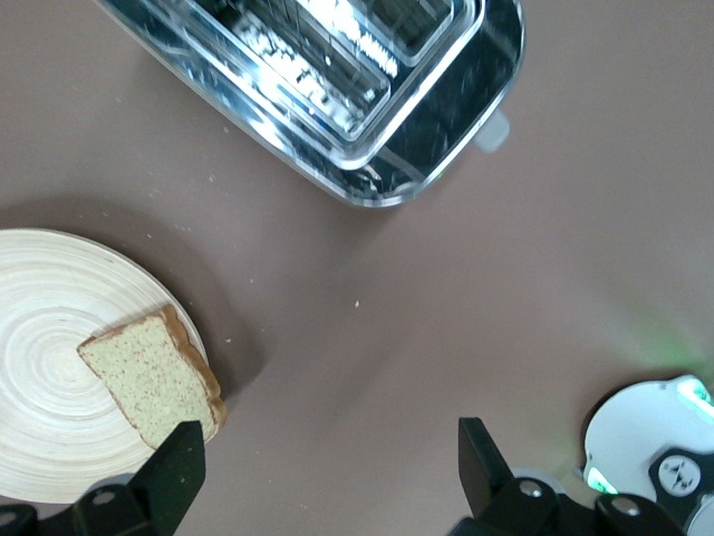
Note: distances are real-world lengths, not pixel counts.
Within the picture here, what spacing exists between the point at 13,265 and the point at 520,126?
50.0 cm

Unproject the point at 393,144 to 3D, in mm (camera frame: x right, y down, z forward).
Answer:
(19, -71, 245)

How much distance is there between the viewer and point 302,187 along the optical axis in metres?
0.42

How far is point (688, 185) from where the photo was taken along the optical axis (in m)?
0.46

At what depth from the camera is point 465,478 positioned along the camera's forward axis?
0.14 metres

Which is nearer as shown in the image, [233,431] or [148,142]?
[148,142]

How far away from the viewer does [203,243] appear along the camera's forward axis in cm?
43.0

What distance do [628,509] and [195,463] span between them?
12.4 cm

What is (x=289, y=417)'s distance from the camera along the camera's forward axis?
1.629 ft

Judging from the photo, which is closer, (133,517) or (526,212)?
(133,517)

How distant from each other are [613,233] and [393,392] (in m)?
0.30

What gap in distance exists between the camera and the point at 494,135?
0.966 feet

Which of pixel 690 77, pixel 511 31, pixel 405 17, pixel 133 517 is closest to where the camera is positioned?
pixel 133 517

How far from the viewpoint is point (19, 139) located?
0.39 m

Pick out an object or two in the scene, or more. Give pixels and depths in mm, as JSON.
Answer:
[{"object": "toaster", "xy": [336, 78], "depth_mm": 304}]

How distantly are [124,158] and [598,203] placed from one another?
1.569 feet

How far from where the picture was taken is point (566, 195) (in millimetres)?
451

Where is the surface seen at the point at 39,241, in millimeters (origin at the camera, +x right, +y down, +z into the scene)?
(-291, -25, 388)
